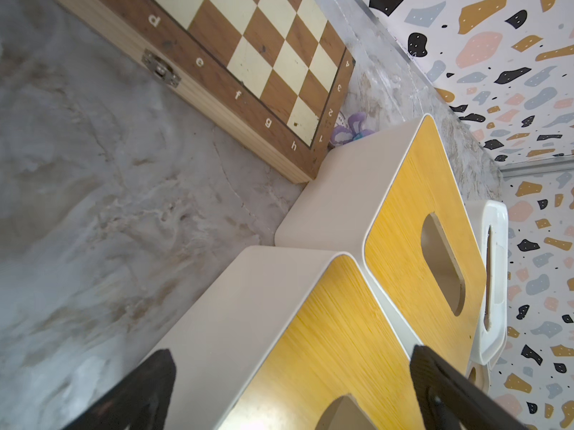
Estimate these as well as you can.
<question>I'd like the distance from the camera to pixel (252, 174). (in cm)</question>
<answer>19.4 centimeters</answer>
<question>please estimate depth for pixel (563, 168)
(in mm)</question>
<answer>609 millimeters</answer>
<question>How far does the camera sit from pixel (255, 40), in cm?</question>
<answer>16.3 centimeters</answer>
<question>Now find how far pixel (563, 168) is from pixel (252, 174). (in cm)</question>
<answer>85.8 centimeters</answer>
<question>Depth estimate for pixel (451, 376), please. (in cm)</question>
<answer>7.1 centimeters</answer>
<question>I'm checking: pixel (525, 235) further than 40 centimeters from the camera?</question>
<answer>Yes</answer>
